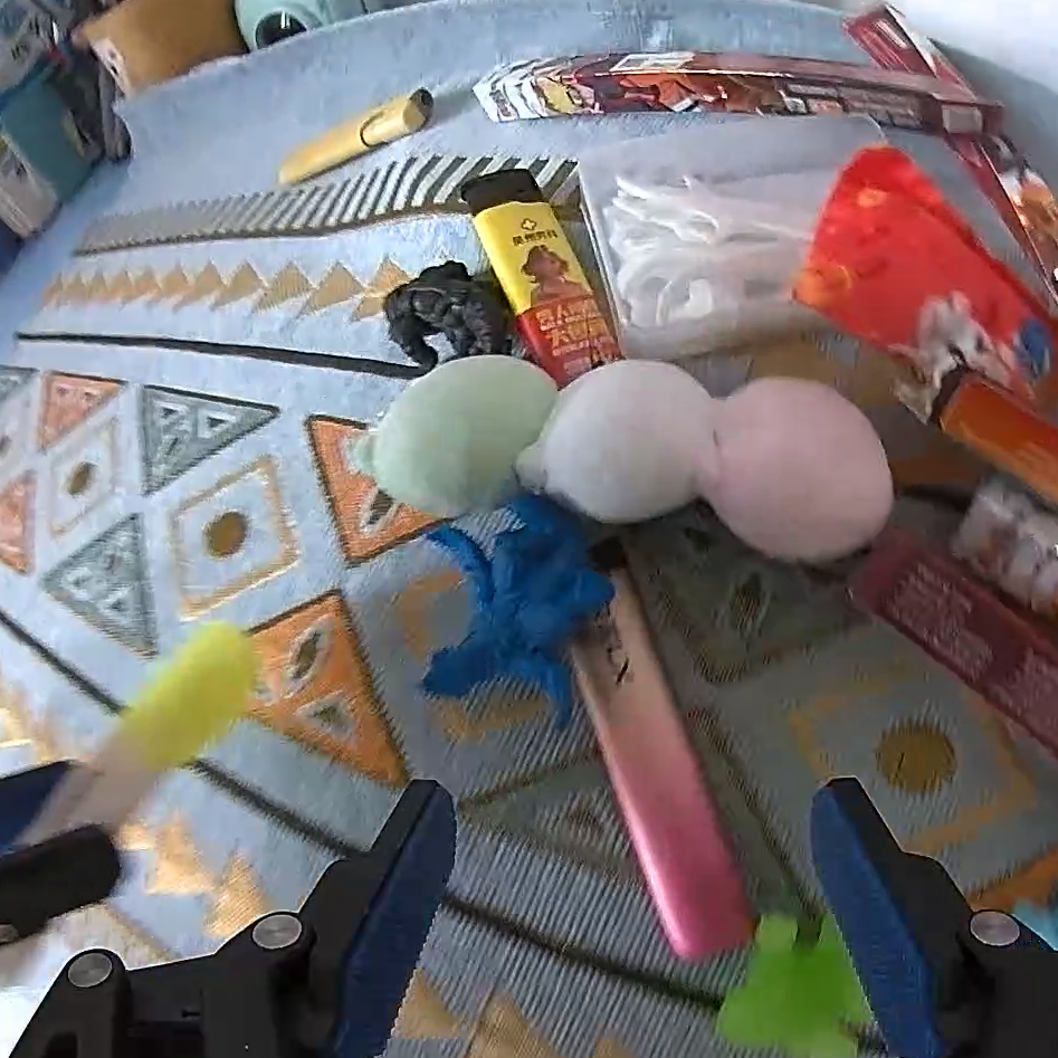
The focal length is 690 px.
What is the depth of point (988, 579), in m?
0.135
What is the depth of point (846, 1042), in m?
0.110
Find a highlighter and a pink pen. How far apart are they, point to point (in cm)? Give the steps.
Highlighter: pixel (178, 705), depth ≈ 13.5 cm
Pink pen: pixel (653, 774), depth ≈ 14.0 cm
Difference across the image ≈ 11.0 cm
Depth difference = 14.0 − 13.5 = 0.5 cm
Total distance = √(difference across the image² + depth difference²) = √(11.0² + 0.5²) = 11.0 cm
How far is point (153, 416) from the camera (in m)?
0.208
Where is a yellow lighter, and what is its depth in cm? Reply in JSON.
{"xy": [547, 282], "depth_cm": 16.9}
